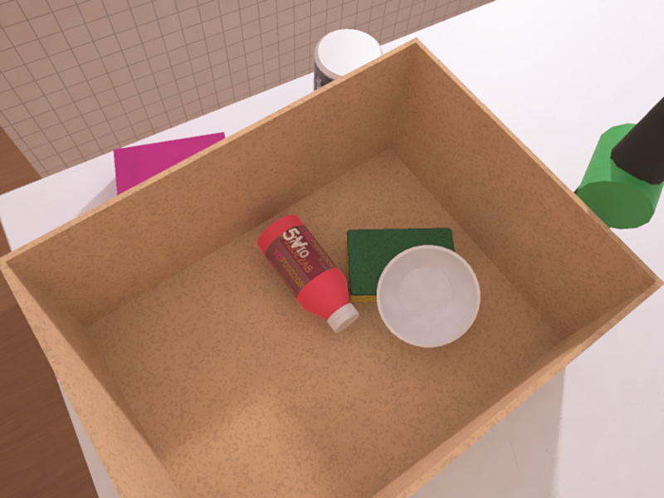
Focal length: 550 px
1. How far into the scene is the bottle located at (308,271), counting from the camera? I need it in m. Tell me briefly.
The camera is 0.535 meters from the bottle located at (308,271).
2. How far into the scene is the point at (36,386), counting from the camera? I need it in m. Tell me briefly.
The camera is 1.214 meters from the point at (36,386).
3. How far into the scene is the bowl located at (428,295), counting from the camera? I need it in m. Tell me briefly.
The camera is 0.553 meters from the bowl located at (428,295).
